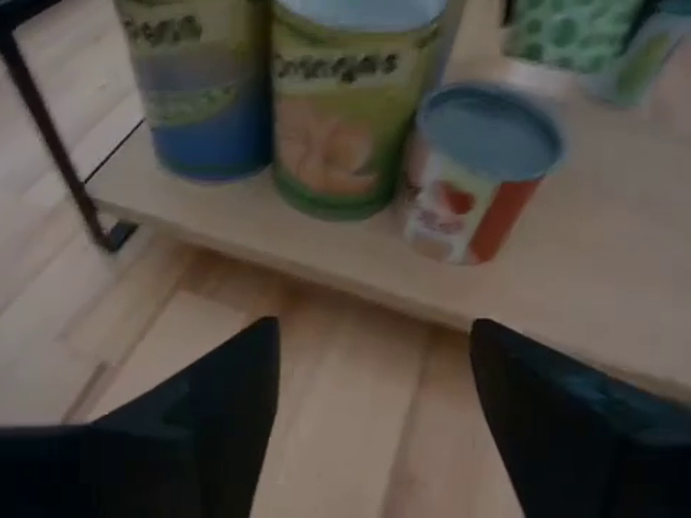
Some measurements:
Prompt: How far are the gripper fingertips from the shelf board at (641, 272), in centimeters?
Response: 20.7 cm

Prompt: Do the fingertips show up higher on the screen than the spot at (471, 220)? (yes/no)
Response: no

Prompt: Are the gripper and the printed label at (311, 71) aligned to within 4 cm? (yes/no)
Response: no

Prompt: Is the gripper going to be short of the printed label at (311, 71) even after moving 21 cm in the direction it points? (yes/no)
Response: no

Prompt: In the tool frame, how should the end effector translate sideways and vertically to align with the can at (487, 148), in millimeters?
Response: 55 mm to the right, 32 mm up

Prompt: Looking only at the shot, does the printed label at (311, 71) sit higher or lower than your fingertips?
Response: higher

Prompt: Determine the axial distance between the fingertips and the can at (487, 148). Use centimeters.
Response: 11.7 cm

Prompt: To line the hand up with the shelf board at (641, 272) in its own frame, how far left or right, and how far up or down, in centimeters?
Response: 15.1 cm to the right, 3.4 cm down

